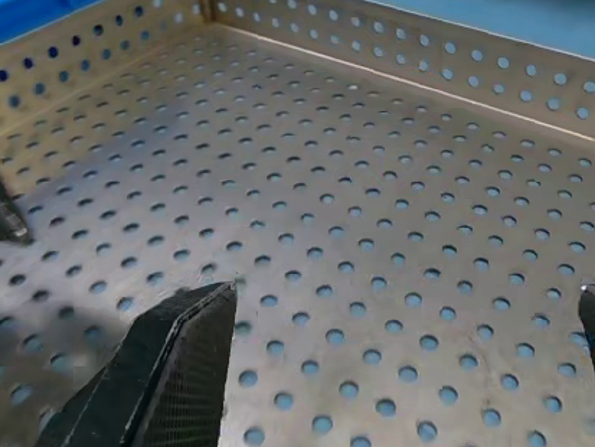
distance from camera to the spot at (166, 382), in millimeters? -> around 70 millimeters
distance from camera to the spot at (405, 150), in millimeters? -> around 273 millimeters
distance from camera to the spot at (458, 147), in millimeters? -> around 271 millimeters
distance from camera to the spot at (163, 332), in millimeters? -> around 79 millimeters
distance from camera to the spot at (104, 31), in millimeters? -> around 330 millimeters
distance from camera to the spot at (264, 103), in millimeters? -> around 311 millimeters
